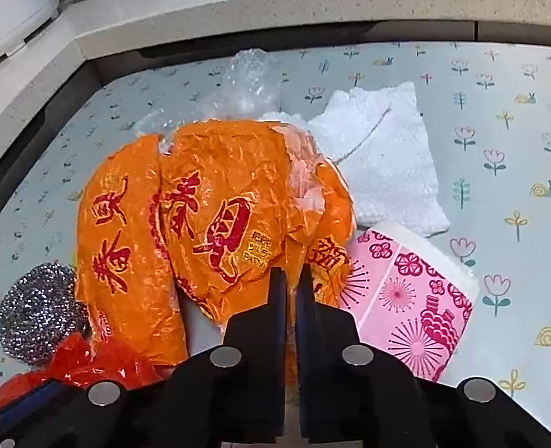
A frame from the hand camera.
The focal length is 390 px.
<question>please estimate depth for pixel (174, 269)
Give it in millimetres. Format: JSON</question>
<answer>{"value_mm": 188}</answer>
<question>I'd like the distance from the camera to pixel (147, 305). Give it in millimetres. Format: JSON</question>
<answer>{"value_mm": 198}</answer>
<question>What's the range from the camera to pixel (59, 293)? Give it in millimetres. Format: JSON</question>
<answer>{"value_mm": 223}</answer>
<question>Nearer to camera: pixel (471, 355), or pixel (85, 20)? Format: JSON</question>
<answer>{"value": "pixel (471, 355)"}</answer>
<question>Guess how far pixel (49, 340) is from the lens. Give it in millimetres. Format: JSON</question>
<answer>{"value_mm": 207}</answer>
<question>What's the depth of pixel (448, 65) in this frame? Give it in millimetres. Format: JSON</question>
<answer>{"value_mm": 306}</answer>
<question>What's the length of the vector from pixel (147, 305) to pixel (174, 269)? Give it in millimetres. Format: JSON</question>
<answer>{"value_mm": 30}</answer>
